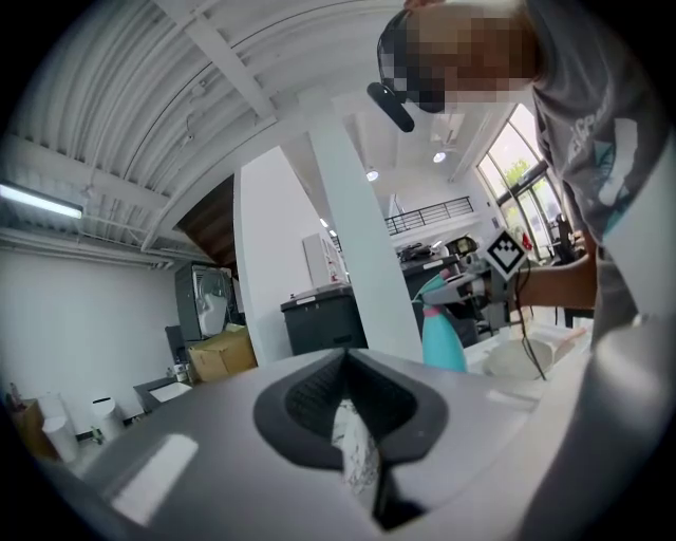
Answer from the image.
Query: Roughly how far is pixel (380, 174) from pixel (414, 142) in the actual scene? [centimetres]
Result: 187.1 centimetres
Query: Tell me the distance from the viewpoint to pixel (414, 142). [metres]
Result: 4.533 metres
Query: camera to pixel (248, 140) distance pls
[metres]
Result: 1.000 metres
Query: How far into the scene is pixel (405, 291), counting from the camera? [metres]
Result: 0.595 metres
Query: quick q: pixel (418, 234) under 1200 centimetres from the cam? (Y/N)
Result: Y
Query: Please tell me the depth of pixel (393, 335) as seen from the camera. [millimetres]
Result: 587 millimetres
